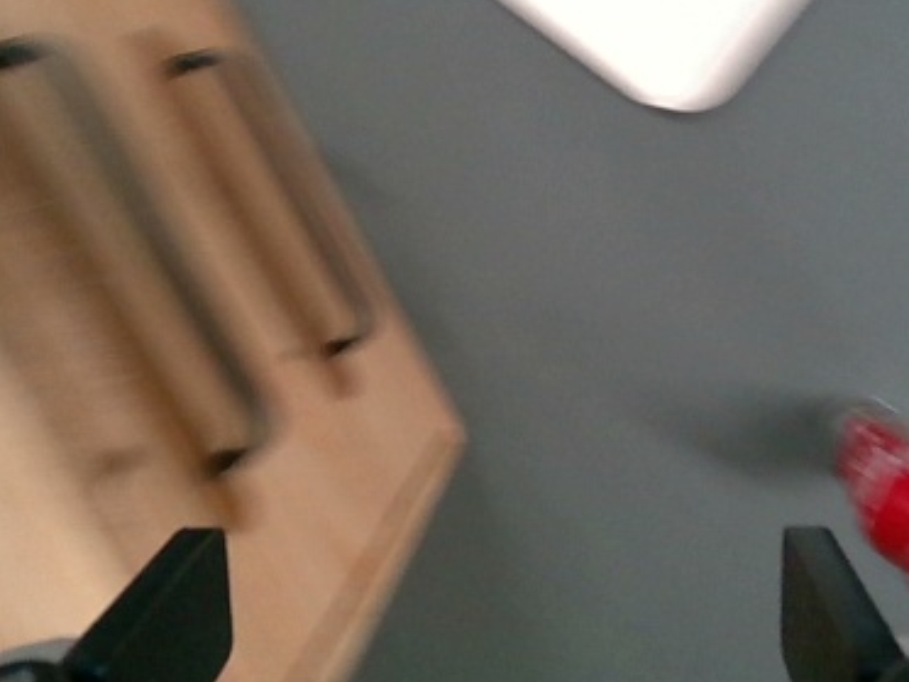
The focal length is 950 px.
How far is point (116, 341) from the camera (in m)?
0.321
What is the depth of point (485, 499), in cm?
62.6
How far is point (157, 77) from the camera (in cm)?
44.9
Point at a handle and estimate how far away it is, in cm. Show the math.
Pixel: (218, 86)
Edge pixels: (199, 49), (349, 348)
Apparent size = √((349 - 199)² + (348 - 49)²) = 335 px
Actual size ≈ 16.9 cm
Depth = focal length × actual size / apparent size = 950 × 16.9 / 335 = 47.9 cm
